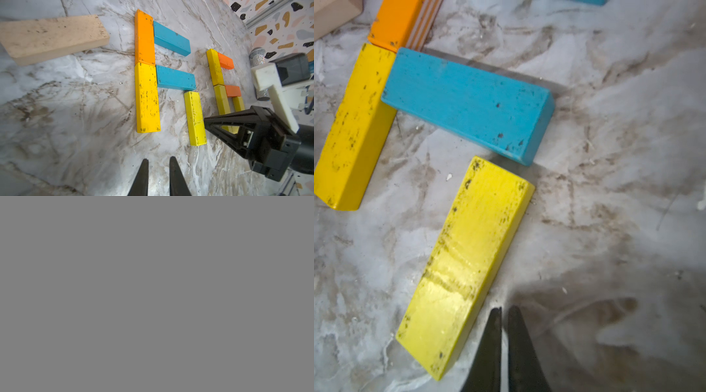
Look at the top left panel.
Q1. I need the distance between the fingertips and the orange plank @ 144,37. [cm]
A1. 16.0

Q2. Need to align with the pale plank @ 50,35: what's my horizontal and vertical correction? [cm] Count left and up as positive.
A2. (+9.9, +9.3)

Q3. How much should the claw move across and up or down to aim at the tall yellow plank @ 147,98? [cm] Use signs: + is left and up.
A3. (+1.1, +2.5)

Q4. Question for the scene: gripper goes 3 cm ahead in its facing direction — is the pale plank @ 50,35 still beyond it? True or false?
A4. true

